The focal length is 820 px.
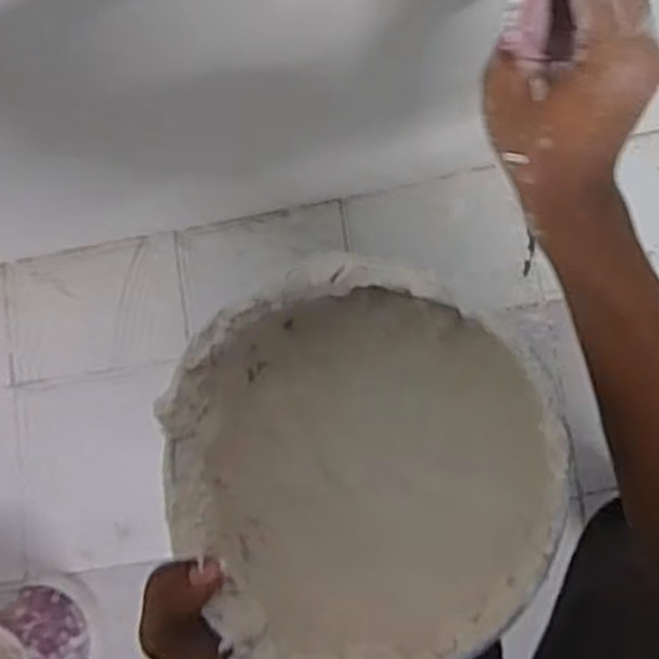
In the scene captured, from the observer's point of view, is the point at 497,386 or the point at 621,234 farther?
the point at 497,386

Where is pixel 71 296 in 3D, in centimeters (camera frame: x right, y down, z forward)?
(-39.3, -6.8, 141.3)

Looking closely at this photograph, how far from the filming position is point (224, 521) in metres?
0.477

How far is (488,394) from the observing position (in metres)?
0.449

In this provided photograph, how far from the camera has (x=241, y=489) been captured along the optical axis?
48.1 cm

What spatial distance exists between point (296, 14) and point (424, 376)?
236mm

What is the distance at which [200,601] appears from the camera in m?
0.414

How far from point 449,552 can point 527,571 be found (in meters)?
0.056

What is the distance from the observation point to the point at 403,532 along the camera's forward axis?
455 mm

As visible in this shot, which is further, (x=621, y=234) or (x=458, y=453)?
(x=458, y=453)

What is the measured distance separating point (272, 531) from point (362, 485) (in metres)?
0.051

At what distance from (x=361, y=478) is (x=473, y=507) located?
0.064 m

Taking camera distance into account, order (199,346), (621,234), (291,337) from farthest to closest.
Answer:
(291,337), (199,346), (621,234)

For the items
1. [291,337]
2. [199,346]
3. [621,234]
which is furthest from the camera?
[291,337]

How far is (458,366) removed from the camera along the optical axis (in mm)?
459

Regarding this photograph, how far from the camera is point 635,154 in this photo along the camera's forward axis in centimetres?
119.1

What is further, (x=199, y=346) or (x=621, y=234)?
(x=199, y=346)

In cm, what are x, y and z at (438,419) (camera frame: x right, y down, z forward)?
(6.2, 4.6, 46.2)

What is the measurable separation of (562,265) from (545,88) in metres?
0.085

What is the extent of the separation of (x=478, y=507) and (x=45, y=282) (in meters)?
1.103

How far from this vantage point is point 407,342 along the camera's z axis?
18.47 inches

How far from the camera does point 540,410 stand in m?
0.393

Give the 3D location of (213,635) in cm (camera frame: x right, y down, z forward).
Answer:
(-4.6, 13.1, 42.5)
